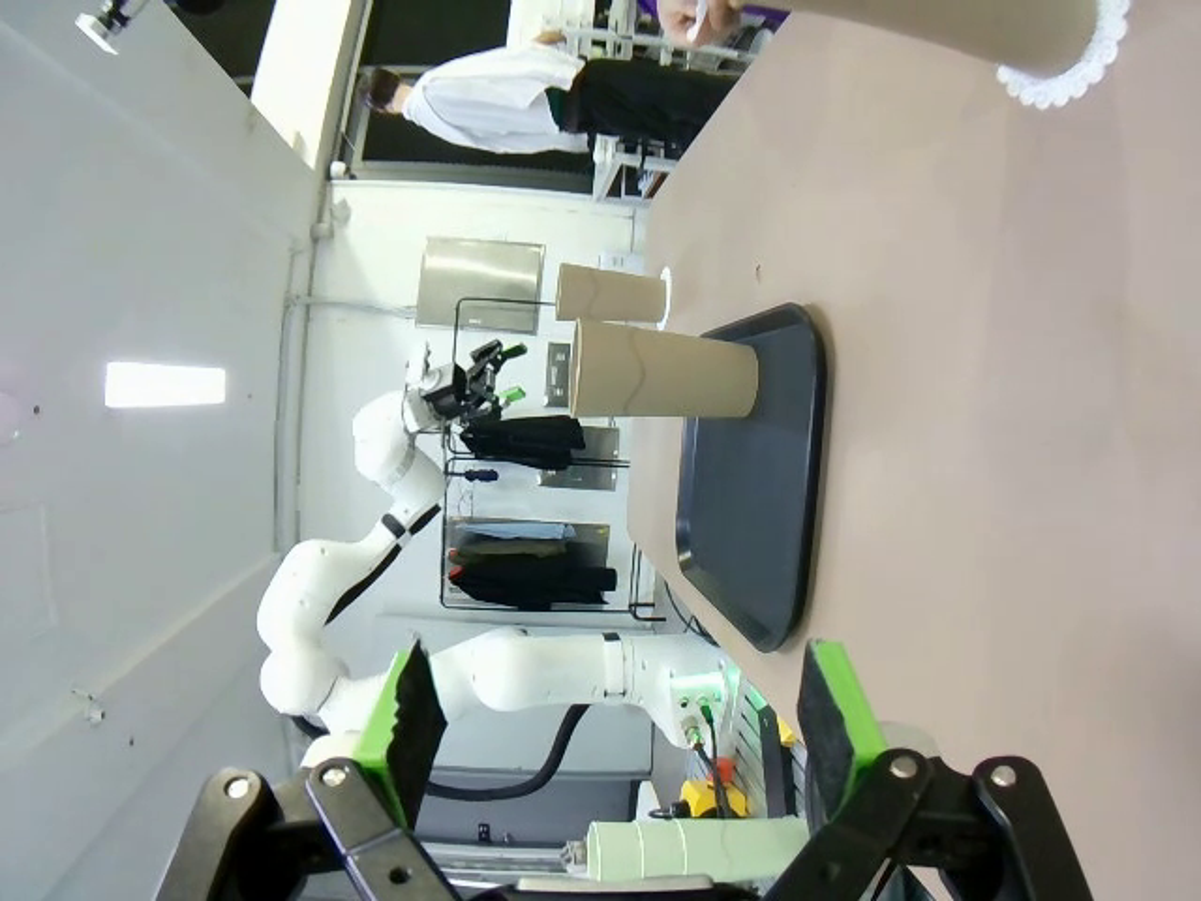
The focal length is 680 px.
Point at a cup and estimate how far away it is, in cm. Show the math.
Location: (631, 370)
Edge pixels: (663, 415), (665, 332)
Apparent size = √((665 − 663)² + (415 − 332)²) = 83 px
True size ≈ 7.0 cm
Distance from the camera = focal length × true size / apparent size = 680 × 7.0 / 83 = 57.3 cm
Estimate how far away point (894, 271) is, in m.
0.36
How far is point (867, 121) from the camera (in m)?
0.38
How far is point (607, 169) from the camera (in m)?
3.20
